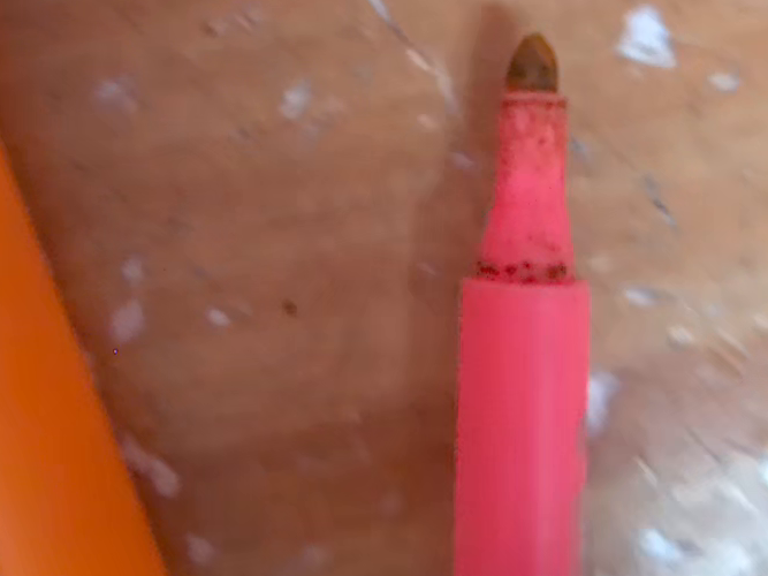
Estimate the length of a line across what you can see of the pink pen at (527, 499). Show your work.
True size ≈ 1.3 cm
Edge pixels: (455, 497), (578, 501)
Size in the image = √((578 - 455)² + (501 - 497)²) = 123 px
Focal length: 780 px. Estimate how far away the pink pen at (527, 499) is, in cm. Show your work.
Depth = focal length × true size / size in the image = 780 × 1.3 / 123 = 8.2 cm
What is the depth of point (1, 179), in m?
0.087
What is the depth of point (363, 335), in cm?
9.7
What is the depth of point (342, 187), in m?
0.096
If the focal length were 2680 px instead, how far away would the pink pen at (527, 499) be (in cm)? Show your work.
Depth = focal length × true size / size in the image = 2680 × 1.3 / 123 = 28.3 cm
